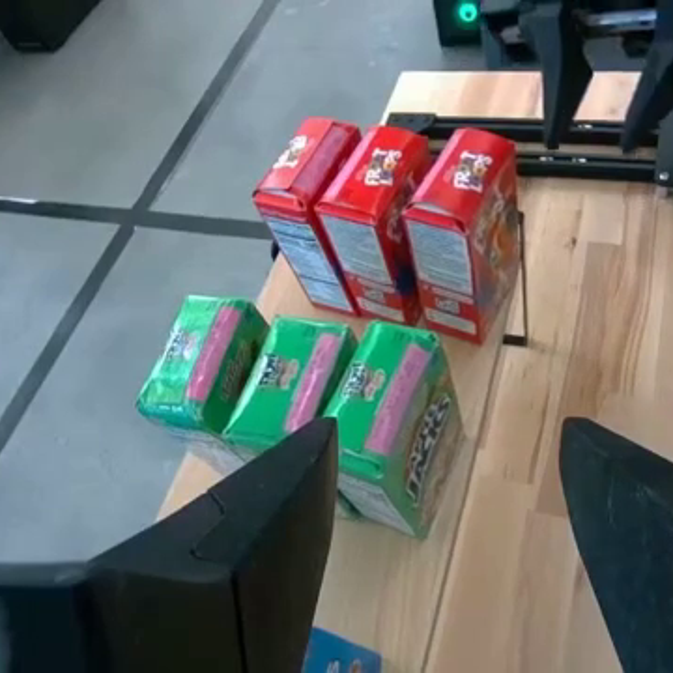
Right or left: which way to slide the gripper toward the red cereal box near [363, 202]?
Answer:
Left
How far forward until the jaws are level with the red cereal box near [363, 202]?
Answer:
Roughly 0.253 m
Figure out the distance from the fingertips to the green cereal box near [187, 399].
Answer:
Roughly 0.222 m
